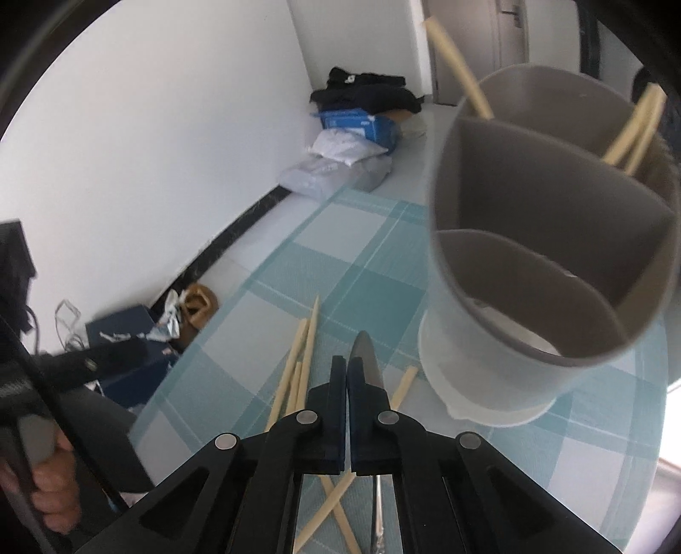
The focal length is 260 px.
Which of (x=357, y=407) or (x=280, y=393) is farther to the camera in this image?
(x=280, y=393)

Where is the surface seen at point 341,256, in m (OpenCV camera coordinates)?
(-0.006, -0.037, 0.244)

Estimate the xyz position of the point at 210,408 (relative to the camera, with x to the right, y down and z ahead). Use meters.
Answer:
(-0.107, 0.088, 0.173)

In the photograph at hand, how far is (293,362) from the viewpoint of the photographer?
0.184 m

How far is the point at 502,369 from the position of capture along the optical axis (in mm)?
81

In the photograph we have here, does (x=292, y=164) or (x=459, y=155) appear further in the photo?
(x=292, y=164)

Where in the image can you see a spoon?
[365, 353]

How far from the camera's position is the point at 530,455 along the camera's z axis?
0.116 meters

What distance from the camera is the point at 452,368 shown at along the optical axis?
12.0 cm

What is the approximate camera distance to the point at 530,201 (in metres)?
0.089

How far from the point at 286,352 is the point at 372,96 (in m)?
1.108

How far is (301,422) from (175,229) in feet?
3.138

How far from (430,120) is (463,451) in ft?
6.549

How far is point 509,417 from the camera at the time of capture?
0.119m

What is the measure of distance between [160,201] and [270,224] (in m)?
0.456

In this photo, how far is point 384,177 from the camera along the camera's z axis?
1.034 meters

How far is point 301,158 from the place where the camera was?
1.080 metres

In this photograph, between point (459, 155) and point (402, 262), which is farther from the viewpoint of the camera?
point (402, 262)
